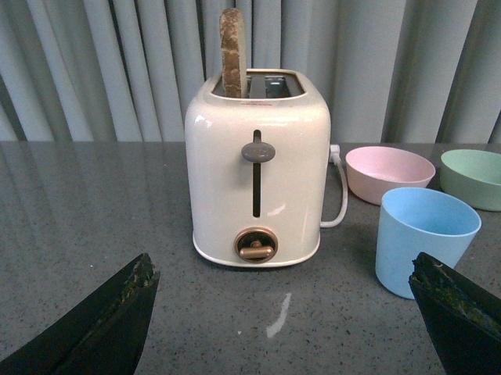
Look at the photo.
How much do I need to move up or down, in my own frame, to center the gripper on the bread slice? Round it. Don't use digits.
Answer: six centimetres up
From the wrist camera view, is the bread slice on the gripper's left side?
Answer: yes
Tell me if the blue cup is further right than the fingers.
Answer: yes
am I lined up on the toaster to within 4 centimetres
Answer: yes
